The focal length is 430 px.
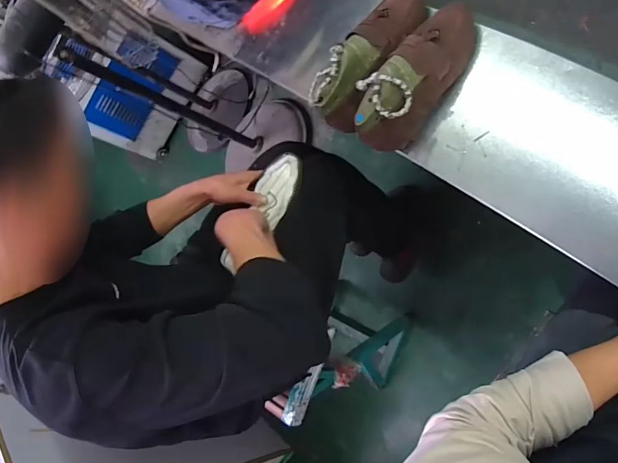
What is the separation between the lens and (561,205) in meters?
0.433

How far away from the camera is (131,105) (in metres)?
1.729

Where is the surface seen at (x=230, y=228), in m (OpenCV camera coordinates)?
(-0.111, -0.004, 0.594)

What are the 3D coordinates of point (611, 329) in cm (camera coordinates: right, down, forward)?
(36.0, 13.1, 41.4)

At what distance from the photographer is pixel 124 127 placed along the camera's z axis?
70.22 inches

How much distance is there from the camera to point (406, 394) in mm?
1189

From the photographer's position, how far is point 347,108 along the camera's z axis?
57.2 cm

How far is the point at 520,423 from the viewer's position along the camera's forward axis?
336mm

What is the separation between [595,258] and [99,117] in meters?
1.879

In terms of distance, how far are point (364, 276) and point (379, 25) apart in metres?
0.854

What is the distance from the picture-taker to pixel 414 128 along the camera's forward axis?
1.808 feet

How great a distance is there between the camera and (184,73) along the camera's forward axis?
177.4cm

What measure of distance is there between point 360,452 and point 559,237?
3.485ft

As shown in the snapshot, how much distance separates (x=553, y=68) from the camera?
1.505 feet

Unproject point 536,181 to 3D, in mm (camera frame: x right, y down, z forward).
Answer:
(268, -56, 451)

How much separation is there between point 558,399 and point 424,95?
0.409 metres
